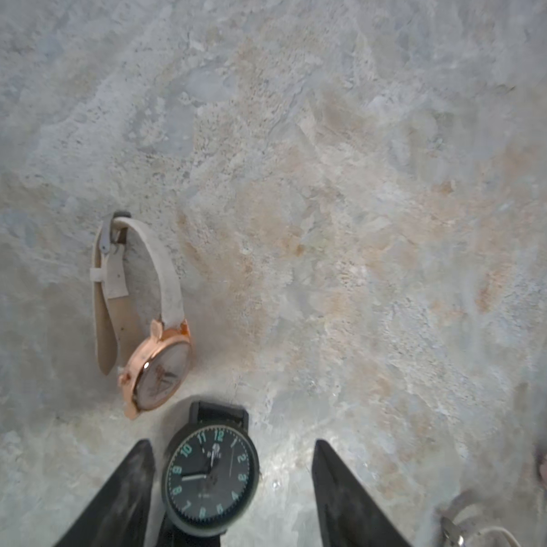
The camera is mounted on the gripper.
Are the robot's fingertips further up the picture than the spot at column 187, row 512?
yes

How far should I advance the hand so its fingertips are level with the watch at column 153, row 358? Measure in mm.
19 mm

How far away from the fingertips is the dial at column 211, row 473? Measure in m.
0.036 m

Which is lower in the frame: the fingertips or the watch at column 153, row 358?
the fingertips

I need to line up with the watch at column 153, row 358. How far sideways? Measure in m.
left: 0.027 m

